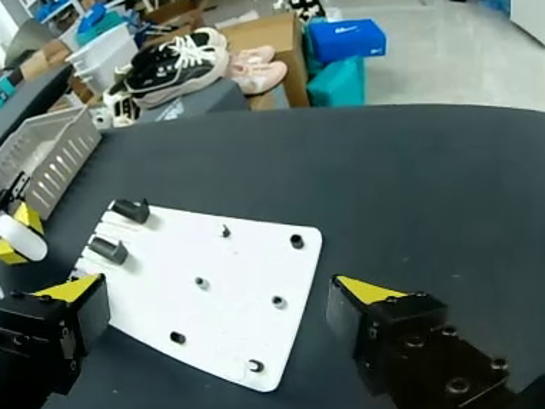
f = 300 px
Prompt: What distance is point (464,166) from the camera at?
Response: 290 mm

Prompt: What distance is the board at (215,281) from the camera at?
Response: 289 mm

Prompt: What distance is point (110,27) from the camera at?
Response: 2086 mm

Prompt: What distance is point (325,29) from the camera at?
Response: 1180 mm

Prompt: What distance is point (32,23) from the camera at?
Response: 2617 mm

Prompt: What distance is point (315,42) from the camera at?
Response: 1177 mm

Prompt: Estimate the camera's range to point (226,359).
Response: 240 mm

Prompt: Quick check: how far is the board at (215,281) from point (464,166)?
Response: 295 mm

